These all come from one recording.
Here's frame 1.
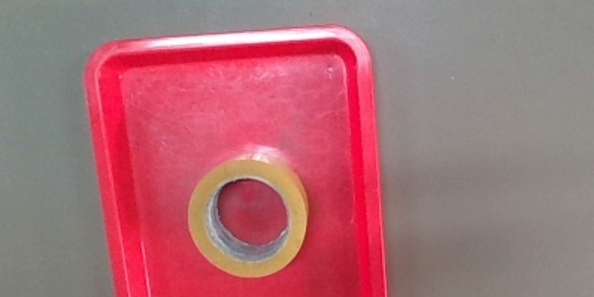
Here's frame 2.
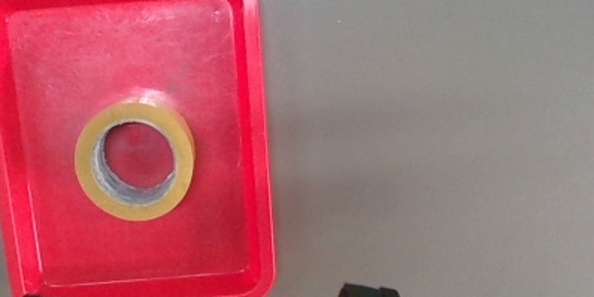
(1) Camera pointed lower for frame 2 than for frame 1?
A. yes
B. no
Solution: A. yes
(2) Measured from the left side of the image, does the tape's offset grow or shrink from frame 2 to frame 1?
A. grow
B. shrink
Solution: A. grow
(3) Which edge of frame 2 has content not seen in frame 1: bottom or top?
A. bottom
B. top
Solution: A. bottom
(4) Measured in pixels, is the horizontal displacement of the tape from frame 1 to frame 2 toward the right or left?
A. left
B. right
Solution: A. left
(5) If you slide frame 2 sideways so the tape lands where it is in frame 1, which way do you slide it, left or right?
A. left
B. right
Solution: B. right
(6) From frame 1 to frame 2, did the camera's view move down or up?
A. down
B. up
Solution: A. down
